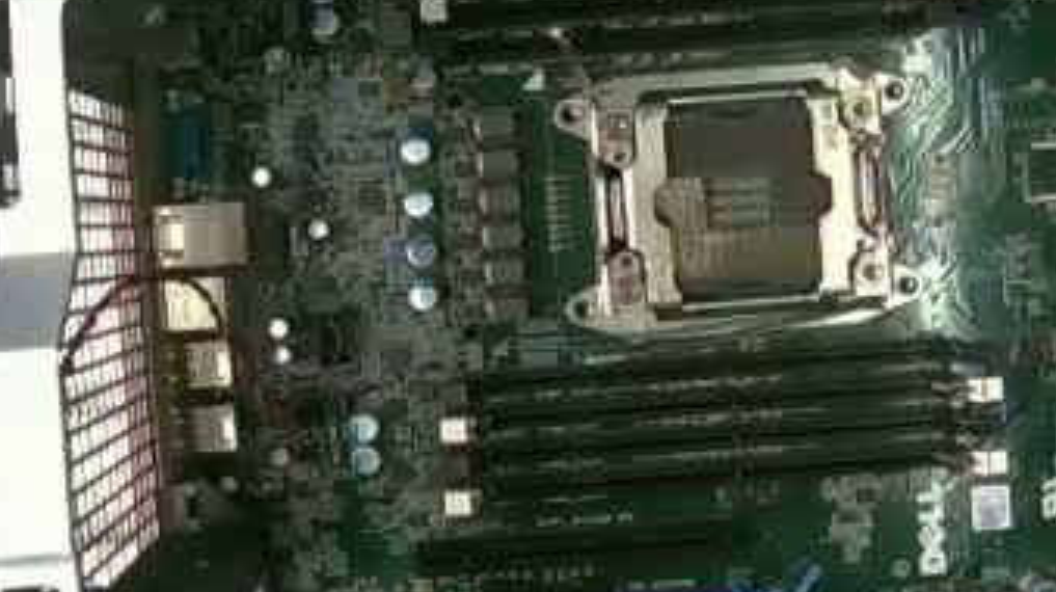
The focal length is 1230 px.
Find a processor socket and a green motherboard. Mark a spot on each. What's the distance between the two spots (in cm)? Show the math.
Processor socket: at (742, 194), depth: about 35.3 cm
Green motherboard: at (901, 468), depth: about 35.6 cm
Offset in the image plane: about 9.2 cm
Depth offset = 35.6 - 35.3 = 0.3 cm
Total distance = sqrt(offset in the image plane^2 + depth offset^2) = sqrt(9.2^2 + 0.3^2) = 9.2 cm
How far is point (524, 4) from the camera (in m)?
0.352
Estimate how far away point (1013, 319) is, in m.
0.357
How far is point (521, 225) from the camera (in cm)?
35.5
